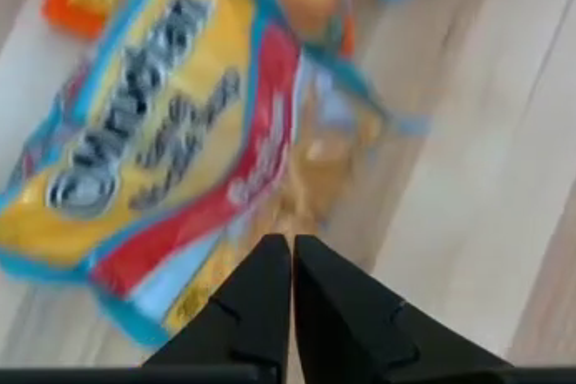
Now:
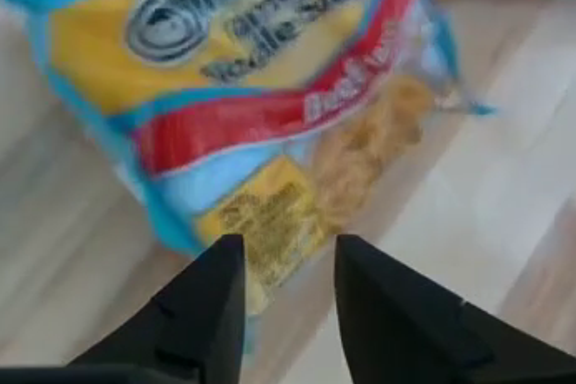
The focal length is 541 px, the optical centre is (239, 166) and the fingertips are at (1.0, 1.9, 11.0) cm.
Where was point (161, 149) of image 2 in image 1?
[117, 278]
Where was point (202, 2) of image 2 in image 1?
[109, 154]
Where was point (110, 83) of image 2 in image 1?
[61, 247]
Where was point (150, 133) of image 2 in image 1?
[104, 270]
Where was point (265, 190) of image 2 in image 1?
[212, 279]
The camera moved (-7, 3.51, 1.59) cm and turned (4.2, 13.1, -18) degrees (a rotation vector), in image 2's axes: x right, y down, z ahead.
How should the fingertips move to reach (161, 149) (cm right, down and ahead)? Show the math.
Same point in image 1: (117, 278)
Lens distortion: small
Without the rotation = (117, 278) rotated by (-4.2, -13.1, 18) degrees = (-64, 263)
Parallax in x = -64 - 161 = -225 px
Pixels from centre = -64 - 239 = -303 px
Depth = (focal length * move right - pixels from centre * move ahead) / parallax = (541 * (-7) - (-303) * 1.59) / (-225) = (-3787 - (-481.77)) / (-225) = -3305.23 / (-225) = 14.7 cm
Right of the camera = (x - centre x) * depth / focal length = (161 - 239) * 14.7 / 541 = -2.1 cm
Down from the camera = (y - centre y) * depth / focal length = (149 - 166) * 14.7 / 541 = -0.5 cm
From the fingertips = (right, down, depth) - fingertips = (-2.1, -0.5, 14.7) - (1.0, 1.9, 11.0) = (-3.1, -2.4, 3.7) cm
Is that point where the fingertips would close? no
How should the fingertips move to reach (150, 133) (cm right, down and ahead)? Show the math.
Same point in image 1: (104, 270)
Lens distortion: small
Without the rotation = (104, 270) rotated by (-4.2, -13.1, 18) degrees = (-76, 250)
Parallax in x = -76 - 150 = -226 px
Pixels from centre = -76 - 239 = -315 px
Depth = (focal length * move right - pixels from centre * move ahead) / parallax = (541 * (-7) - (-315) * 1.59) / (-226) = (-3787 - (-500.85)) / (-226) = -3286.15 / (-226) = 14.5 cm
Right of the camera = (x - centre x) * depth / focal length = (150 - 239) * 14.5 / 541 = -2.4 cm
Down from the camera = (y - centre y) * depth / focal length = (133 - 166) * 14.5 / 541 = -0.9 cm
From the fingertips = (right, down, depth) - fingertips = (-2.4, -0.9, 14.5) - (1.0, 1.9, 11.0) = (-3.4, -2.8, 3.5) cm
Is that point where the fingertips would close? no
